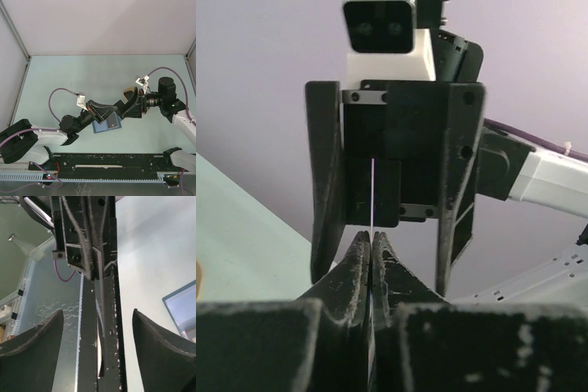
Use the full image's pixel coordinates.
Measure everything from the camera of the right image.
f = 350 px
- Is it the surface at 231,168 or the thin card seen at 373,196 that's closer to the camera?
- The thin card seen at 373,196
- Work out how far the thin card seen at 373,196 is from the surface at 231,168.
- 597 mm
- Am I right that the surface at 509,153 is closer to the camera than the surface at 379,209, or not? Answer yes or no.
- No
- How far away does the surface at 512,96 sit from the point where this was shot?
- 672 mm
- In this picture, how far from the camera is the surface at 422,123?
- 221 mm
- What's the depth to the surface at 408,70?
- 224 mm
